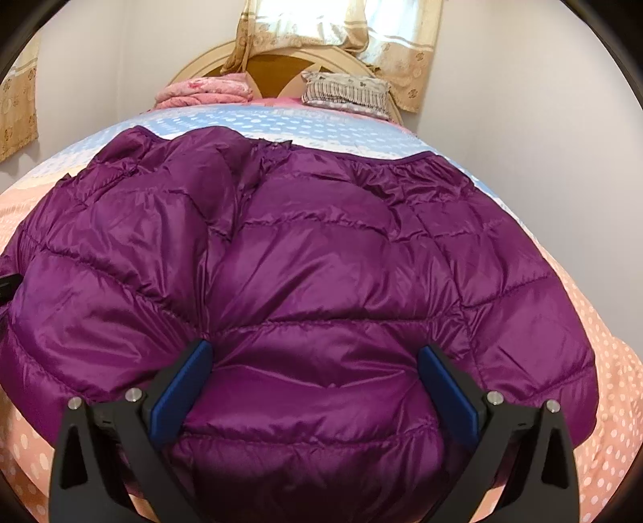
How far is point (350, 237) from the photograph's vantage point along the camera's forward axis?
0.423 feet

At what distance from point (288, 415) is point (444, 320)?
3.48 inches

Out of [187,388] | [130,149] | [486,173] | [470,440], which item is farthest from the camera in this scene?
[486,173]

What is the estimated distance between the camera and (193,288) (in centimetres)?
11.0

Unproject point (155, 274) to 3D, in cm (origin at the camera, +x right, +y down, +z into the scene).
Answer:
(-7.6, -0.1, 10.1)

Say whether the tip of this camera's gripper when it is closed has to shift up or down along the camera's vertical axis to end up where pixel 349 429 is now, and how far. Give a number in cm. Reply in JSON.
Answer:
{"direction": "down", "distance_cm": 1.9}

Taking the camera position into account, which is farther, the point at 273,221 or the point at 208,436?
the point at 273,221

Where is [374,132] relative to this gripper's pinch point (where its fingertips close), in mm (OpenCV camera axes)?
(203, -522, 590)

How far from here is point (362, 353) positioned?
0.097m

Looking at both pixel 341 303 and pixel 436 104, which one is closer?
pixel 341 303

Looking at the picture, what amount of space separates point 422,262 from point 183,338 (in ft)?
0.426

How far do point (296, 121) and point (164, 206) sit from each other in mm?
672

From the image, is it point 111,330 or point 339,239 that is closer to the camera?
point 111,330

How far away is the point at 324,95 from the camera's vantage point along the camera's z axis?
1.192 metres

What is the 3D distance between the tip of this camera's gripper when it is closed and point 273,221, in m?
0.071

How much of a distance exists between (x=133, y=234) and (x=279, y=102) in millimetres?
1448

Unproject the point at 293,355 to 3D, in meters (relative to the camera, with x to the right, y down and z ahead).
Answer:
(-0.008, 0.031, 0.094)

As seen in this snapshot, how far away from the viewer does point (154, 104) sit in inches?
51.80

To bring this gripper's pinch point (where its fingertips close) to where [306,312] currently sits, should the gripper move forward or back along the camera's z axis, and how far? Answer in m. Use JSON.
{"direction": "back", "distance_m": 0.026}

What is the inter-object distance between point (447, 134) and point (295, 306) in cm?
208.6

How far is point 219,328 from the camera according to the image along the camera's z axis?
105 mm

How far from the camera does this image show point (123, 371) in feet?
0.236

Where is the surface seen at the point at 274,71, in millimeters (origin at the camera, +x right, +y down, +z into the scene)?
(-272, -1399, 1256)

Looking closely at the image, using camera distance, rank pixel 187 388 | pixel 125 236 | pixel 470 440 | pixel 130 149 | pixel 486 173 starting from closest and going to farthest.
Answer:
pixel 470 440 < pixel 187 388 < pixel 125 236 < pixel 130 149 < pixel 486 173

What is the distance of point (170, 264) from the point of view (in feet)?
0.349

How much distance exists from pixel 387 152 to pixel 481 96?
1.685 metres

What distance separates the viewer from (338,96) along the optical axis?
1.200 meters
